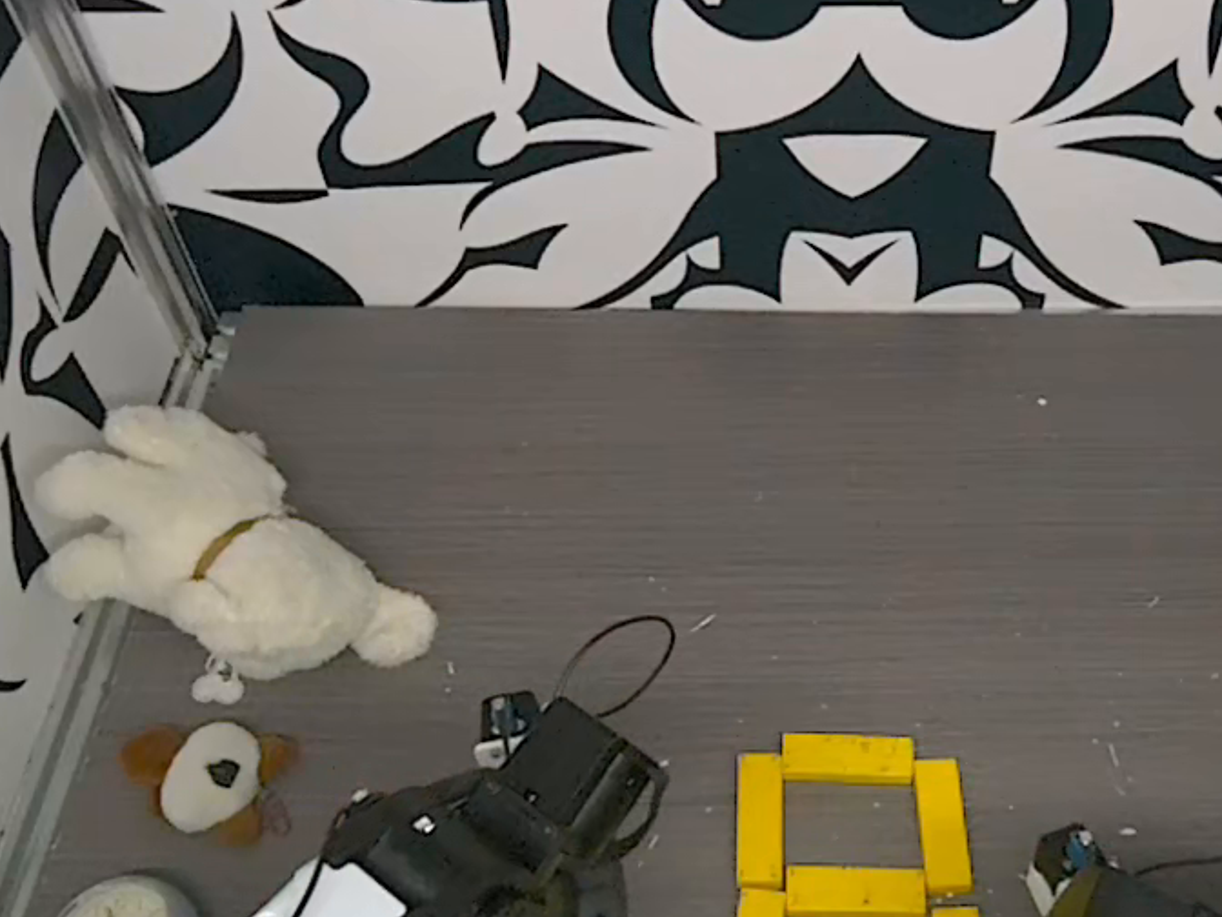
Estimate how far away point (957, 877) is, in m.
0.897
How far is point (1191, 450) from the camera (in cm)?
119.0
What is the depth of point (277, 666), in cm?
97.0
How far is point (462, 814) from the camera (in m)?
0.648
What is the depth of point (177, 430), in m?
1.013
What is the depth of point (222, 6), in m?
1.025
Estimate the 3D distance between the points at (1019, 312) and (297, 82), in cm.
64.8
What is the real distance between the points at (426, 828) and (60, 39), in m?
0.734
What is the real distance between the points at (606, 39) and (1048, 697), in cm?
60.0
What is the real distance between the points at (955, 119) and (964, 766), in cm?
51.9
